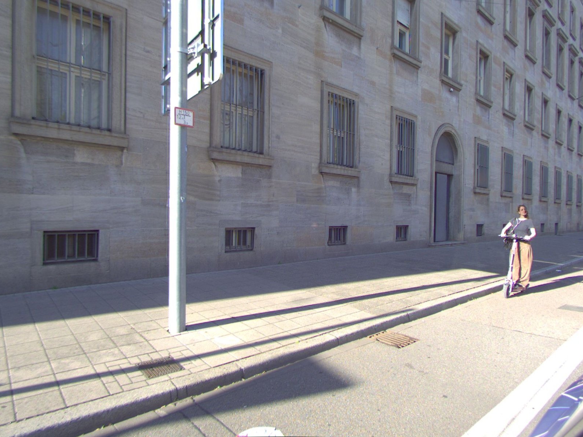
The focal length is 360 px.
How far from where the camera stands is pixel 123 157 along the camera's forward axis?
641 cm

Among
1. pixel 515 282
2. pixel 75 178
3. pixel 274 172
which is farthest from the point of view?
pixel 274 172

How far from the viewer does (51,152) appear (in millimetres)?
5705

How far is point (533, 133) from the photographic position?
849 inches

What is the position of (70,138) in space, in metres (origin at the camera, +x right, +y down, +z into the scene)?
(-3.61, -1.25, 5.81)

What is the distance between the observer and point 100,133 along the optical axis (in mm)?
6055

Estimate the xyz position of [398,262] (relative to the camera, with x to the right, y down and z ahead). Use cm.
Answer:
(283, 113, 967)

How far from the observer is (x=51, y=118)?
5.73 metres

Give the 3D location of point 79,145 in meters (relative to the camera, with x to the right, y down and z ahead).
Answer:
(-3.55, -1.18, 5.95)

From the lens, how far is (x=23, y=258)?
18.1ft

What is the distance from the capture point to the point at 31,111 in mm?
5622

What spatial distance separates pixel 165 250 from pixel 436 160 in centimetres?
1102

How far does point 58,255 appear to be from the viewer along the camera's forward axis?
234 inches

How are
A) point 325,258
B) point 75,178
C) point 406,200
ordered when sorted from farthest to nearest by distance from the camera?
point 406,200
point 325,258
point 75,178

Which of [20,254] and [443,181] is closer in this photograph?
[20,254]

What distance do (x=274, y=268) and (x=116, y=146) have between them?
4.01 meters

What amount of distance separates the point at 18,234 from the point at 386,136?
10064 millimetres

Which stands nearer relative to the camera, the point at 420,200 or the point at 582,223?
the point at 420,200

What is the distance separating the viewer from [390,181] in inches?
473

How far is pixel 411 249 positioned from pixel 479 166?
22.3ft

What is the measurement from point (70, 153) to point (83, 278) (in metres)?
2.01

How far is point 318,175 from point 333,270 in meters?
2.76

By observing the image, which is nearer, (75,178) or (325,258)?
(75,178)
